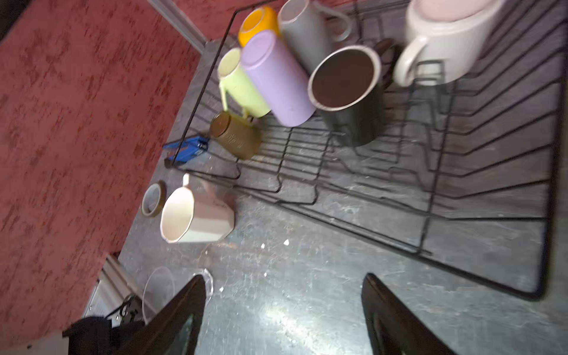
Question: Stretching a string straight from the camera to each, which of the yellow cup @ [261, 20] or the black mug @ [346, 85] needs less string?
(a) the black mug
(b) the yellow cup
Answer: a

Question: Would the yellow cup @ [261, 20] take up more of the picture if it were relocated to the black mug @ [346, 85]'s position?
(a) yes
(b) no
Answer: a

Question: To make more packing room between the gripper and the grey mug @ [308, 40], which direction should the grey mug @ [308, 40] be pushed, as seen from the camera, right or left?
(a) right
(b) left
Answer: a

